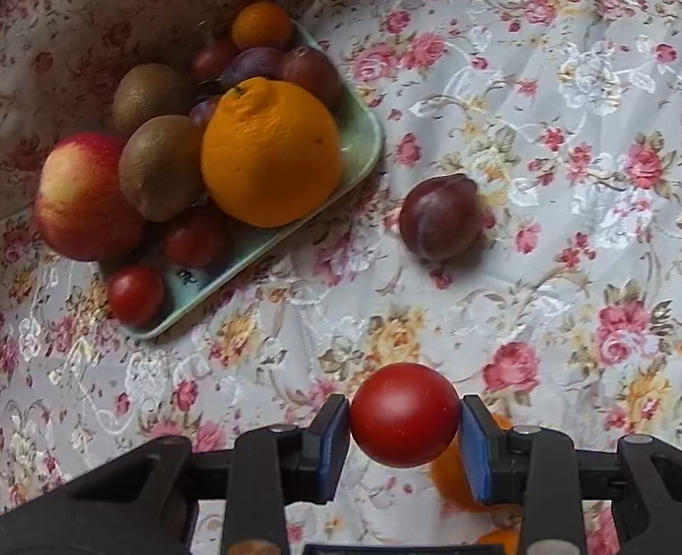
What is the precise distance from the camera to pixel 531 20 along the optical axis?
0.817 feet

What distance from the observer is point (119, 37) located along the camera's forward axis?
0.267m

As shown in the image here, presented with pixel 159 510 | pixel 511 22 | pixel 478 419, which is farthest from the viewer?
pixel 511 22

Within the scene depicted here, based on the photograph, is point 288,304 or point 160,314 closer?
point 288,304

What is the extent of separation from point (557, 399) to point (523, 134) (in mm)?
128

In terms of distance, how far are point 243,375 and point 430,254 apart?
11.3 centimetres

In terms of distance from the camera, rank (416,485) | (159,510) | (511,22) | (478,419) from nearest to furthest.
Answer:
(159,510)
(478,419)
(416,485)
(511,22)

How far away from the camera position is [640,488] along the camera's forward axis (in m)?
0.065

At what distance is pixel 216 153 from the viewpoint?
0.715ft

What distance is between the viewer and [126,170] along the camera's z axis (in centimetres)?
23.0

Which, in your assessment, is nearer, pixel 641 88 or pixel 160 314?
pixel 641 88

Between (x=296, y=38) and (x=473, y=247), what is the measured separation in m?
0.174

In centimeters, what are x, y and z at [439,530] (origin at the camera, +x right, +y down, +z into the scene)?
(4.0, 11.1, 20.2)

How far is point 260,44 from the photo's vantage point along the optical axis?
0.913ft

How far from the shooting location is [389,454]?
0.127 meters

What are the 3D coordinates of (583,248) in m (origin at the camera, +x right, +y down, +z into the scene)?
(0.108, -0.014, 0.210)

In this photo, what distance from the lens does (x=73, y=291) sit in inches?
12.57

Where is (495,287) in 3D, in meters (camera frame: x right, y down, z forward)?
(0.069, 0.005, 0.220)

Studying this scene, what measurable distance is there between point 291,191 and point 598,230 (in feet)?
0.458

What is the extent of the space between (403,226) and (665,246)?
12.0 centimetres

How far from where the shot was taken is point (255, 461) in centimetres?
8.3

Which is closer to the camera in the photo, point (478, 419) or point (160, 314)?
point (478, 419)

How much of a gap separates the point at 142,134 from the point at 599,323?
0.749 ft
